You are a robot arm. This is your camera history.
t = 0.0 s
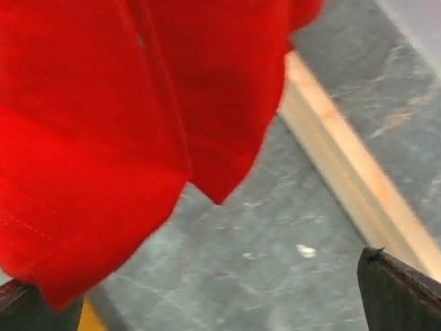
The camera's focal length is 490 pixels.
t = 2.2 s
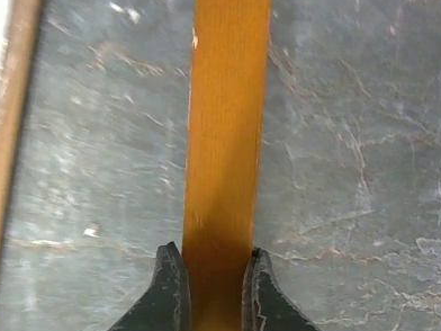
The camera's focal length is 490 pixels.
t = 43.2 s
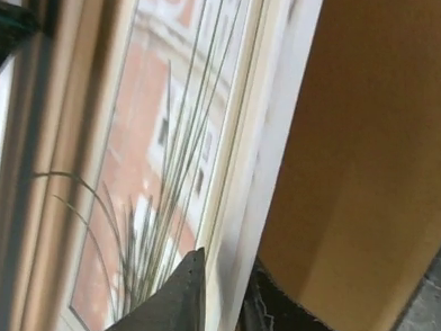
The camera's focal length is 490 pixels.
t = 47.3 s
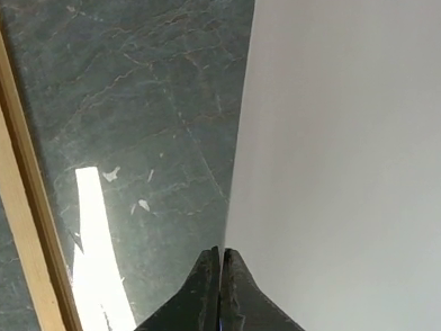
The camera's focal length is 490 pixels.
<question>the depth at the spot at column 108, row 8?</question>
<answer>Approximately 26.9 cm.</answer>
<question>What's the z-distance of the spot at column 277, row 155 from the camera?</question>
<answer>Approximately 26.9 cm.</answer>
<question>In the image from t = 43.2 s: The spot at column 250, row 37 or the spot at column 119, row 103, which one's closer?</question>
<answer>The spot at column 250, row 37.</answer>
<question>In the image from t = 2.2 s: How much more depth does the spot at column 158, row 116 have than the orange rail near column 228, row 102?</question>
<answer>Approximately 3.7 cm.</answer>
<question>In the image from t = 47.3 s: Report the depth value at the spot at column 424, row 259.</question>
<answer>Approximately 26.9 cm.</answer>
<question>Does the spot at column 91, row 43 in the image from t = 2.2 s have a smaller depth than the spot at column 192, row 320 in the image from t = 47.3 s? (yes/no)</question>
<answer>No.</answer>
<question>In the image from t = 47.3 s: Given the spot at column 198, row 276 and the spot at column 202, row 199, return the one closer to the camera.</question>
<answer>The spot at column 198, row 276.</answer>
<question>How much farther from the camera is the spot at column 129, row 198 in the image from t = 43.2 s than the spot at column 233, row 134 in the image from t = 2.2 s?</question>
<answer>11.8 cm.</answer>
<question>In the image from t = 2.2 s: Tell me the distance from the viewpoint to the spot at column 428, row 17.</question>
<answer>Approximately 16.4 cm.</answer>
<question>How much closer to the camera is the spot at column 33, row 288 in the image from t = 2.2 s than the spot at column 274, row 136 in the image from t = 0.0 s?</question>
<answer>14.2 cm.</answer>
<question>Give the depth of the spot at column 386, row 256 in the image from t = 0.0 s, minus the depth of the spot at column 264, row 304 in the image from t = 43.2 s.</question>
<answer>3.5 cm.</answer>
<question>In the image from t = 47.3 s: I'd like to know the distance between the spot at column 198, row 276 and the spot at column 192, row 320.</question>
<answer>Approximately 2.8 cm.</answer>
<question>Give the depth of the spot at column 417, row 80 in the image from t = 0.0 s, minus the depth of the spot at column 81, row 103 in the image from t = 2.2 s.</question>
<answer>17.9 cm.</answer>
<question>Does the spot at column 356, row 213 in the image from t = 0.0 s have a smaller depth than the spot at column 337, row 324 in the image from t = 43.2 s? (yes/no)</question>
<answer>No.</answer>
